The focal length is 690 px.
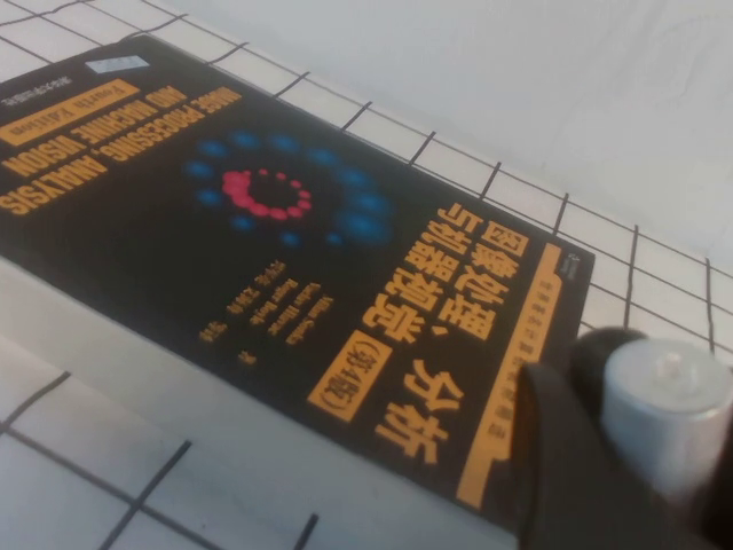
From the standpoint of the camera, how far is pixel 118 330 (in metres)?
0.22

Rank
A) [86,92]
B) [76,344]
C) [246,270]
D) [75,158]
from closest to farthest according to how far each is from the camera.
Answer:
1. [76,344]
2. [246,270]
3. [75,158]
4. [86,92]

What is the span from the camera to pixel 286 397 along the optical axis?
212mm

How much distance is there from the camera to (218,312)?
23.2cm

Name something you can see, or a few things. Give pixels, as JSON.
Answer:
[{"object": "pen", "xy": [667, 395]}]

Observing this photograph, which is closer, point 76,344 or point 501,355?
point 76,344

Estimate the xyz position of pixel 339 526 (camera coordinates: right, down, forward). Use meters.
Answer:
(-0.006, 0.078, 0.221)

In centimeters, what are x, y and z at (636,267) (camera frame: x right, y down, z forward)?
(16.3, -0.9, 40.7)

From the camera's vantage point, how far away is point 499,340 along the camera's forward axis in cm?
26.4

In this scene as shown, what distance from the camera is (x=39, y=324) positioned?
0.23 meters

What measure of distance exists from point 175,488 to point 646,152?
0.35 m

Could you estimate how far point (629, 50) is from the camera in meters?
0.41

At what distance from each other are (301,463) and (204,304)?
2.47 inches

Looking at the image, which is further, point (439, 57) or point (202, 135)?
point (439, 57)

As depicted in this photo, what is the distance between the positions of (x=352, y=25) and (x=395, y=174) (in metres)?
0.17

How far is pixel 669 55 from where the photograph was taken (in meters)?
0.40

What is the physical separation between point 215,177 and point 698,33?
283mm

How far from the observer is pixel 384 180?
33.2cm
